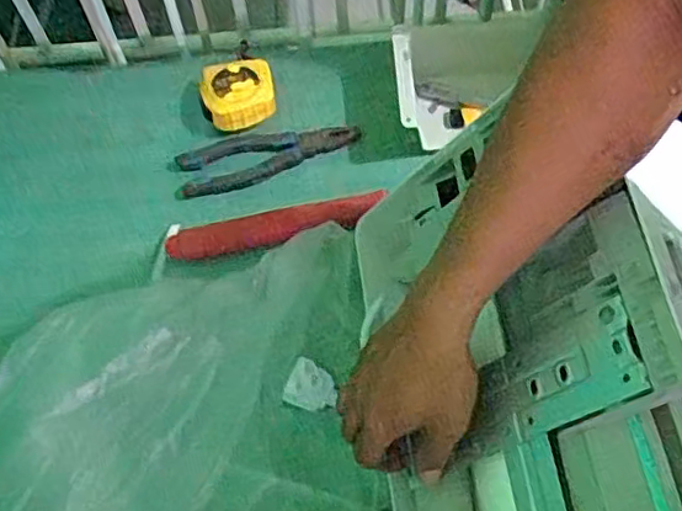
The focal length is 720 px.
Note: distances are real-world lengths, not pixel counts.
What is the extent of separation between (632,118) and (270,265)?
341 millimetres

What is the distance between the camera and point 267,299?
65.7 centimetres

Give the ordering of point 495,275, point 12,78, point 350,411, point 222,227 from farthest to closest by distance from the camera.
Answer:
point 12,78 > point 222,227 > point 350,411 > point 495,275

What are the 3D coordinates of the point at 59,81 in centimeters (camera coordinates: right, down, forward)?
(-34.4, -21.3, 89.8)

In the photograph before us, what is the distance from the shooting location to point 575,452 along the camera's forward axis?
44.1cm

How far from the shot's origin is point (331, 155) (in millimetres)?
827

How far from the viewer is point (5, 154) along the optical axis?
2.763 ft

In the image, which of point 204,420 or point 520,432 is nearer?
point 520,432

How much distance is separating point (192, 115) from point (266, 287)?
0.282 meters

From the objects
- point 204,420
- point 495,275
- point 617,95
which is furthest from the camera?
point 204,420

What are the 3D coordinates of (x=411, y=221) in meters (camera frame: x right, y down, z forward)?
(0.062, -0.030, 0.634)

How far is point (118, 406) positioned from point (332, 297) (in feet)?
0.719

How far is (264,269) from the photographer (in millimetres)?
647

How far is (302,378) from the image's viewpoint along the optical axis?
682mm

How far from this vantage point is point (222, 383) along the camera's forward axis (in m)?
0.614

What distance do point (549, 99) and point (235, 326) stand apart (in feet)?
1.088

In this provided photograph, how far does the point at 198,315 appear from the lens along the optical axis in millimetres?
600

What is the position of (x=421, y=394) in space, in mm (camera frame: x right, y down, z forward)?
(53, 92, 473)

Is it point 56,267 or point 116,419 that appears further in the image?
point 56,267

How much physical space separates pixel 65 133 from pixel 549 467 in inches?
25.72

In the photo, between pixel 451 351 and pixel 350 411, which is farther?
pixel 350 411

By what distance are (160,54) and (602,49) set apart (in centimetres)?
80.5

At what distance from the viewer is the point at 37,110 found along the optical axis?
0.865 m
